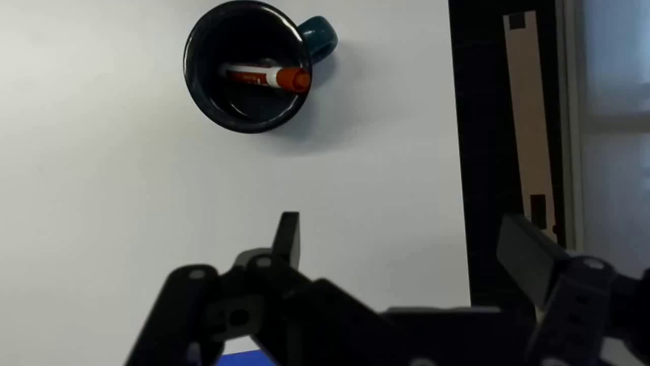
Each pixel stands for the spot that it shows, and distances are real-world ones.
Input: Distance, point <387, 72> to point <86, 340>?
Output: Approximately 0.445 m.
Input: I want to know how far point <373, 174> is from the camera.
Output: Approximately 0.412 m.
Input: Estimate depth: point <517, 75>.
Output: Approximately 1.253 m.
Input: What distance is point <86, 340> from the camera at?
Output: Approximately 0.420 m.
Input: With point <387, 72> as zero, what's the depth of point <543, 116>?
Output: Approximately 0.877 m.
Input: I'd like the distance from the camera to point <372, 222>.
Output: Approximately 0.420 m.
Input: What depth would a depth sensor at the camera report for point <333, 74>?
Output: Approximately 0.394 m.
